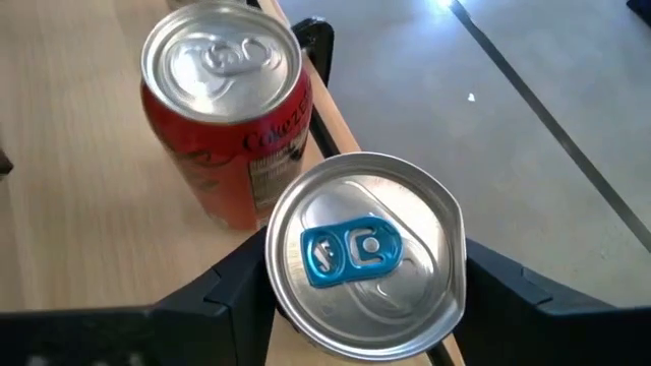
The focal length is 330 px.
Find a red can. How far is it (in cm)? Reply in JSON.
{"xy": [227, 112], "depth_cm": 10.9}
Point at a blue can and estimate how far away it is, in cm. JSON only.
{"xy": [358, 254], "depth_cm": 8.0}
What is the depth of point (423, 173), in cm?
9.0
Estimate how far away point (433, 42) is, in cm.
162.2
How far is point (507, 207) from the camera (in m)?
1.29
